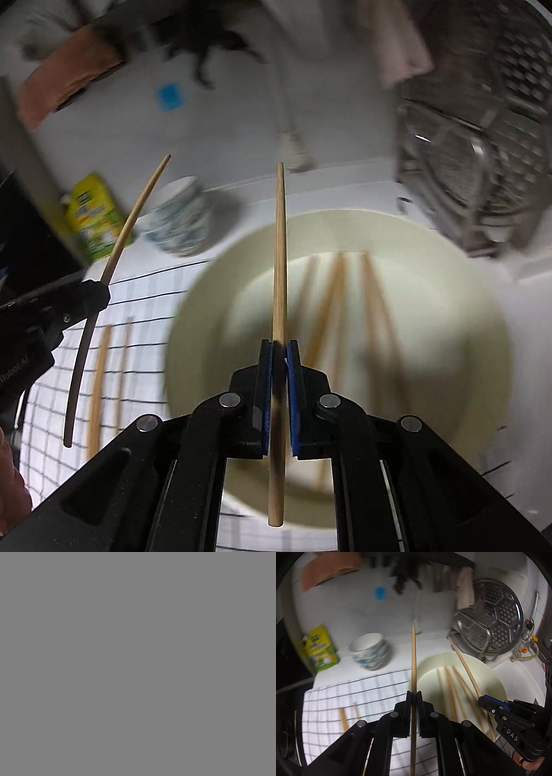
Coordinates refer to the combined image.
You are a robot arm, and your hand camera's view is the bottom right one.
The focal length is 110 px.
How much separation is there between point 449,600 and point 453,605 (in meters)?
0.043

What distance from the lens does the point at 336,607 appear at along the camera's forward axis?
0.245 m

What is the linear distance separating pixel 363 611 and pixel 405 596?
0.156 meters

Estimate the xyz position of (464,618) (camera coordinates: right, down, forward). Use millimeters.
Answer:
(221, -212, 384)

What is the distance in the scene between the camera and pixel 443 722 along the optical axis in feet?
0.234

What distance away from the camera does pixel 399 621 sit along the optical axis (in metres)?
0.384

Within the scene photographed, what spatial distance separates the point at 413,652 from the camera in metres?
0.157

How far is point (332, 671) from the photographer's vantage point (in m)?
0.331

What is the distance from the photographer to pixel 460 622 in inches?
16.28

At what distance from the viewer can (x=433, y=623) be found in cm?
44.5

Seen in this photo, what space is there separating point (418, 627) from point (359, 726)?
0.417m

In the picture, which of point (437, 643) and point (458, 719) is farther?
point (437, 643)

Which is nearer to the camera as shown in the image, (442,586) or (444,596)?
(442,586)

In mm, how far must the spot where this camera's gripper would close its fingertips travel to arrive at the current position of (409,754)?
178

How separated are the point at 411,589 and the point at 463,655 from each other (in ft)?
0.966

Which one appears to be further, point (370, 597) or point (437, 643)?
point (437, 643)

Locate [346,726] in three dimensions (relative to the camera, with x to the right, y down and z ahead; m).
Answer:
(-0.181, 0.158, 0.208)

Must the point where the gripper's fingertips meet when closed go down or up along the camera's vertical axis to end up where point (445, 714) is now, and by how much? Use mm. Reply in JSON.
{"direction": "down", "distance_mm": 83}

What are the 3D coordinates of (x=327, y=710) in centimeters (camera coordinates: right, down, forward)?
(-26.6, 13.2, 22.4)

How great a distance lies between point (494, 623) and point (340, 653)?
60.4cm

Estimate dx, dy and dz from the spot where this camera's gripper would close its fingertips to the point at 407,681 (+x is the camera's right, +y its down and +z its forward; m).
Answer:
(-0.018, 0.009, 0.196)

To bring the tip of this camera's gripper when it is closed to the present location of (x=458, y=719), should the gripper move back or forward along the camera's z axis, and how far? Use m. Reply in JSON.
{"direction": "forward", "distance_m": 0.098}

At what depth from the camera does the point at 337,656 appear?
35.8 centimetres

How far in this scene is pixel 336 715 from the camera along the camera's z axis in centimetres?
22.2

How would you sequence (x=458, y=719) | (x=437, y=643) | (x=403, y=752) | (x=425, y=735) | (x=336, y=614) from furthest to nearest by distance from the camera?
1. (x=437, y=643)
2. (x=336, y=614)
3. (x=458, y=719)
4. (x=403, y=752)
5. (x=425, y=735)

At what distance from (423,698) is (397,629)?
288 mm

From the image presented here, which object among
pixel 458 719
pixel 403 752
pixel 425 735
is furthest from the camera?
pixel 458 719
